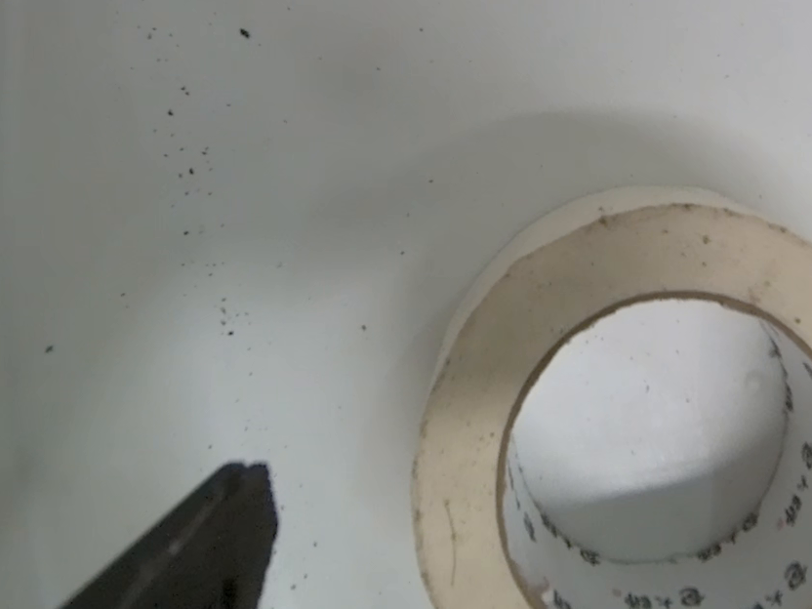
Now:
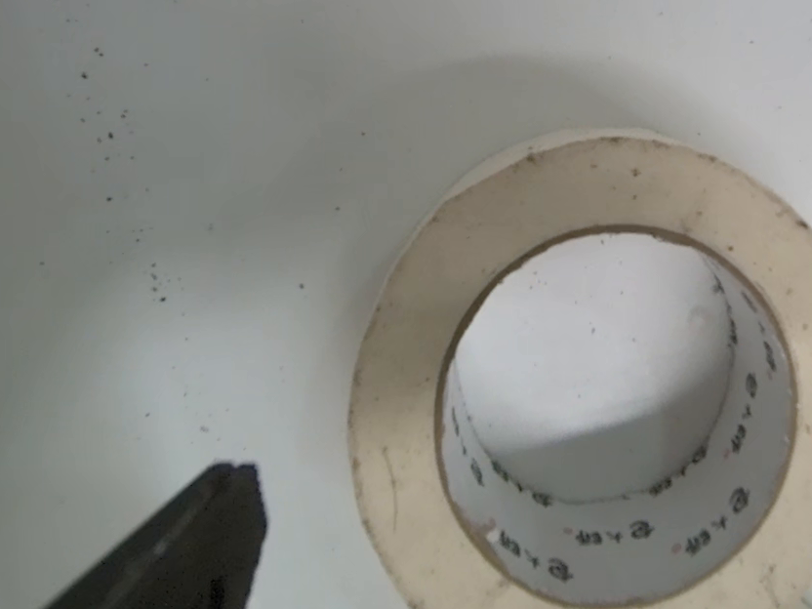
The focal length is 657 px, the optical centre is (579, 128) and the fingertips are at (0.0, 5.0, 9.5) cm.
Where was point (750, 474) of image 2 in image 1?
[806, 550]
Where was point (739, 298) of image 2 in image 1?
[799, 367]
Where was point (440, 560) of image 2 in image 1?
out of view
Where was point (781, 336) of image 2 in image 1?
out of view
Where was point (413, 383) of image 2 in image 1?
[477, 437]
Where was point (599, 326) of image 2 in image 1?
[654, 384]
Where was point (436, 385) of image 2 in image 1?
[500, 441]
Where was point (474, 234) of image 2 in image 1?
[545, 293]
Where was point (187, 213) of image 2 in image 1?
[259, 249]
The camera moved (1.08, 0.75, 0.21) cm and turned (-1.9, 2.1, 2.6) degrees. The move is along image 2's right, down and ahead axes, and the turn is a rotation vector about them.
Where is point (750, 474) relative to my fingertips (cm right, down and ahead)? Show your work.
Match in image 1: (806, 550)
Lens distortion: small
Without the rotation = (806, 550) rotated by (1.9, -2.1, -2.6) degrees = (793, 505)
Shift in x = 793 - 750 = 43 px
Pixels from centre = 793 - 579 = 214 px
Depth = (focal length · move right - pixels from centre · move ahead) / shift = (657 · 1.08 - 214 · 0.21) / 43 = (709.56 - 44.94) / 43 = 664.62 / 43 = 15.5 cm
Right of the camera ≈ 4.0 cm
Down from the camera ≈ 7.7 cm
Offset = (right, down, depth) - fingertips = (4.0, 7.7, 15.5) - (0.0, 5.0, 9.5) = (4.0, 2.7, 6.0) cm
Would the fingertips close on that exact spot? no
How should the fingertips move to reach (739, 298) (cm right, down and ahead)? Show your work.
Match in image 1: (799, 367)
Lens distortion: small
Without the rotation = (799, 367) rotated by (1.9, -2.1, -2.6) degrees = (780, 331)
Shift in x = 780 - 739 = 41 px
Pixels from centre = 780 - 579 = 201 px
Depth = (focal length · move right - pixels from centre · move ahead) / shift = (657 · 1.08 - 201 · 0.21) / 41 = (709.56 - 42.21) / 41 = 667.35 / 41 = 16.3 cm
Right of the camera ≈ 4.0 cm
Down from the camera ≈ 3.9 cm
Offset = (right, down, depth) - fingertips = (4.0, 3.9, 16.3) - (0.0, 5.0, 9.5) = (4.0, -1.1, 6.8) cm
Would the fingertips close on that exact spot? no
